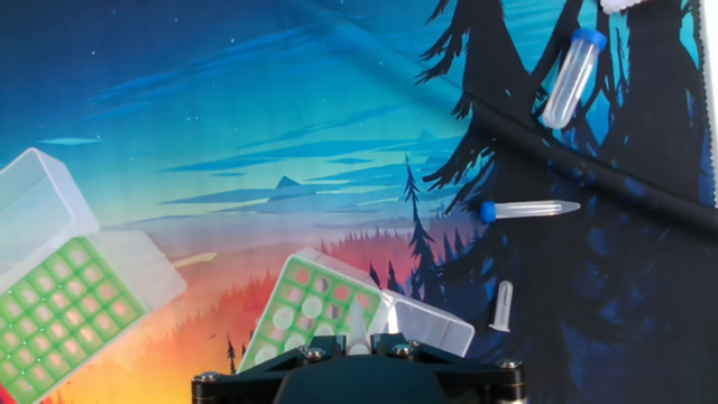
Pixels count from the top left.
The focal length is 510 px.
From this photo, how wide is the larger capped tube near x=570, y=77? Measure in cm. 3.0 centimetres
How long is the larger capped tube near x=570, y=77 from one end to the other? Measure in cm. 11.0 centimetres
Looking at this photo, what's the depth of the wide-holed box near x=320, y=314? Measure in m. 0.413 metres
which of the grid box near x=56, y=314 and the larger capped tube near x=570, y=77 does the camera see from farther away the larger capped tube
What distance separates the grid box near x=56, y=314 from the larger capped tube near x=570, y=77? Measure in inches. 21.0 inches
